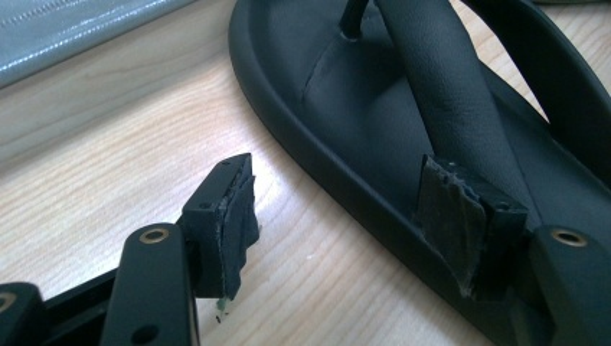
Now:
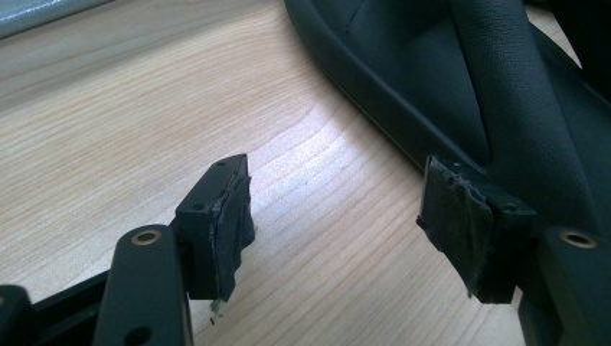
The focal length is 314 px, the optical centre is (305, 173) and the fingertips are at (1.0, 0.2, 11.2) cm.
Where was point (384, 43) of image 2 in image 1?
[343, 111]
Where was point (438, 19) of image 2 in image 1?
[397, 77]
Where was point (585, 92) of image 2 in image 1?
[551, 147]
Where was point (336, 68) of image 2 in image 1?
[293, 144]
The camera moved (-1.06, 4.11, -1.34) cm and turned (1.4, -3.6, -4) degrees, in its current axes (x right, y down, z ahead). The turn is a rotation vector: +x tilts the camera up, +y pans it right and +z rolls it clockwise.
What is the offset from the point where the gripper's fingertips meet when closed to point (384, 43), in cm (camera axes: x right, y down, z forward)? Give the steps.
In image 1: (343, 111)
Lens distortion: small
With the camera's turn undone = (343, 111) rotated by (-1.4, 3.6, 4) degrees = (367, 122)
Disparity in y = 122 − 43 = 79 px
Pixels from centre = 122 − 173 = -51 px
Depth = (focal length × move down − pixels from centre × move ahead) ÷ disparity = (314 × 4.11 − (-51) × (-1.34)) ÷ 79 = (1290.54 − 68.34) ÷ 79 = 1222.2 ÷ 79 = 15.5 cm
Right of the camera = (x − centre x) × depth ÷ focal length = (384 − 305) × 15.5 ÷ 314 = 3.9 cm
Down from the camera = (y − centre y) × depth ÷ focal length = (43 − 173) × 15.5 ÷ 314 = -6.4 cm
From the fingertips = (right, down, depth) − fingertips = (3.9, -6.4, 15.5) − (1.0, 0.2, 11.2) = (2.9, -6.6, 4.3) cm
Between the fingers? no
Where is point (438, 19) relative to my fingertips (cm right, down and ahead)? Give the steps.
In image 1: (397, 77)
Lens distortion: small
With the camera's turn undone = (397, 77) rotated by (-1.4, 3.6, 4) degrees = (424, 91)
Disparity in y = 91 − 19 = 72 px
Pixels from centre = 91 − 173 = -82 px
Depth = (focal length × move down − pixels from centre × move ahead) ÷ disparity = (314 × 4.11 − (-82) × (-1.34)) ÷ 72 = (1290.54 − 109.88) ÷ 72 = 1180.66 ÷ 72 = 16.4 cm
Right of the camera = (x − centre x) × depth ÷ focal length = (438 − 305) × 16.4 ÷ 314 = 6.9 cm
Down from the camera = (y − centre y) × depth ÷ focal length = (19 − 173) × 16.4 ÷ 314 = -8.0 cm
From the fingertips = (right, down, depth) − fingertips = (6.9, -8.0, 16.4) − (1.0, 0.2, 11.2) = (5.9, -8.2, 5.2) cm
Between the fingers? no
